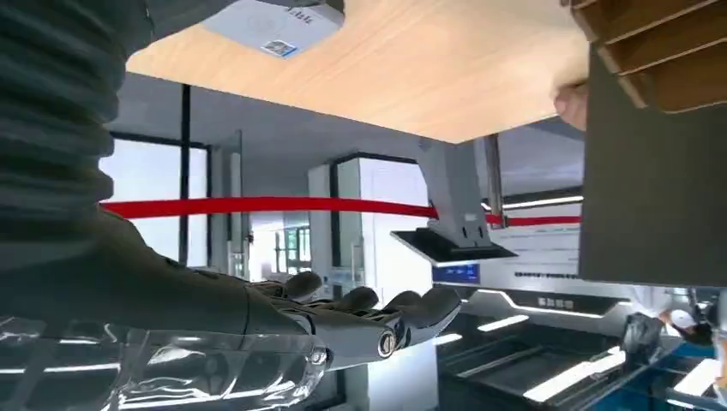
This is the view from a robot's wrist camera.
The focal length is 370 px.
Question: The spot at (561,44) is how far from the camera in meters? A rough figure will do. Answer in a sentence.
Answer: The camera sees the spot at (561,44) at a depth of 0.4 m.

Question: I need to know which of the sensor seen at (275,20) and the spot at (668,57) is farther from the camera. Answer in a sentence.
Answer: Of the two, the sensor seen at (275,20) and the spot at (668,57), the farther is the sensor seen at (275,20).

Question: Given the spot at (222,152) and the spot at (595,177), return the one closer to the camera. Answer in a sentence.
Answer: Of the spot at (222,152) and the spot at (595,177), nearest the camera position is the spot at (595,177).

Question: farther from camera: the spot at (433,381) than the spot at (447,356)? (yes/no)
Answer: no

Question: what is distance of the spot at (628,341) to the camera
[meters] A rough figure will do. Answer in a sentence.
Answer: In this image, the depth of the spot at (628,341) is roughly 4.3 m.

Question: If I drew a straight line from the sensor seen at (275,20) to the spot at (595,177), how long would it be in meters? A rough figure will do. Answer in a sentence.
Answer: The estimated distance from the spot at (595,177) to the sensor seen at (275,20) is 0.3 m.

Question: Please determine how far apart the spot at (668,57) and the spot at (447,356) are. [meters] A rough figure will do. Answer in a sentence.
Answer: The spot at (668,57) and the spot at (447,356) sit about 7.0 m from each other.

